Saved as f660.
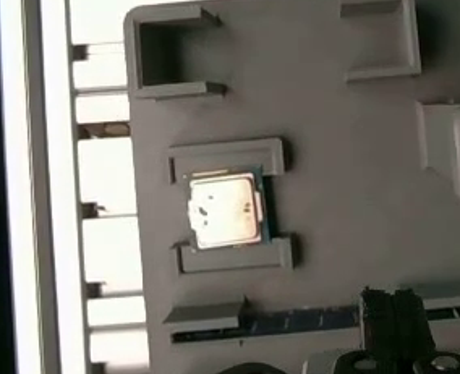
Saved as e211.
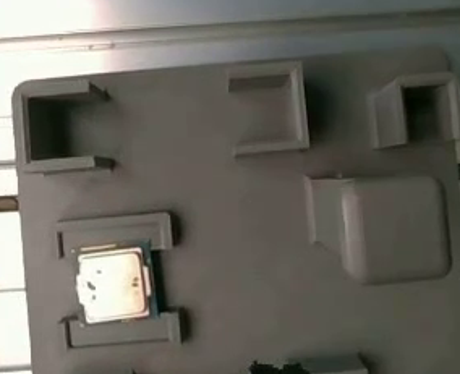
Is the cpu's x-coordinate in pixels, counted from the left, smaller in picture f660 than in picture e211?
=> No
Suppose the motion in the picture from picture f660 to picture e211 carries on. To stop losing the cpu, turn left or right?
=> Left
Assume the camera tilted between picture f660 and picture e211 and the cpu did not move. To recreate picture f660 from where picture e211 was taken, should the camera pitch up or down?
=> Down
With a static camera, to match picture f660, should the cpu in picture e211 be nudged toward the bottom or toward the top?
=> Toward the top
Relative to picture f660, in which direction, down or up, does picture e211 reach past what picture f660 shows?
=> Up
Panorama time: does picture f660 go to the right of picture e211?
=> No
